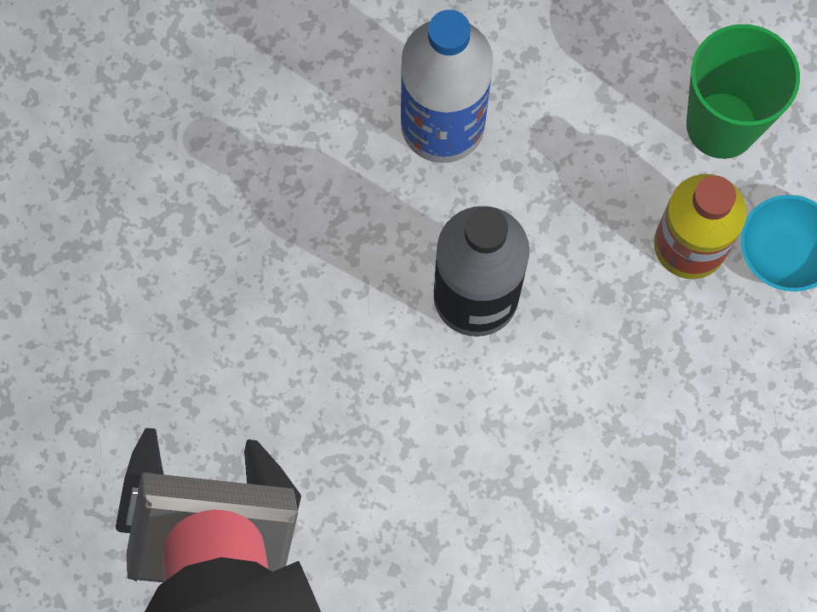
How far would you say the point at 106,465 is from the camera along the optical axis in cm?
145.4

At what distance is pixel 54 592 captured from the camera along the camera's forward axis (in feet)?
4.69

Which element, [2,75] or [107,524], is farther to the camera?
[2,75]

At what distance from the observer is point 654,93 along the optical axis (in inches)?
60.60

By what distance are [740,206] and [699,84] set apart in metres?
0.13

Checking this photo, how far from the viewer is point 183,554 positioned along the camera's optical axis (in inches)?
39.41

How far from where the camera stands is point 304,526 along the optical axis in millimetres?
1443

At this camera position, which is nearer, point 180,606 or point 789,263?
point 180,606

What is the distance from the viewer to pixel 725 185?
1.39 metres

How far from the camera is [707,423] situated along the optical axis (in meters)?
1.47

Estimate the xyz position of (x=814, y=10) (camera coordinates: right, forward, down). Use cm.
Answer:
(33.3, 155.9, -24.3)

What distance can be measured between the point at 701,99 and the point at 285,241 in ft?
1.13

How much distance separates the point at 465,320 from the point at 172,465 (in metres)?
0.25

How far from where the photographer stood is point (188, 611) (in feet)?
3.01

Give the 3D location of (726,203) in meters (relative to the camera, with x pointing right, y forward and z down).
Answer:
(0.232, 1.387, -0.075)

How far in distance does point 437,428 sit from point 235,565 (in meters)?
0.52

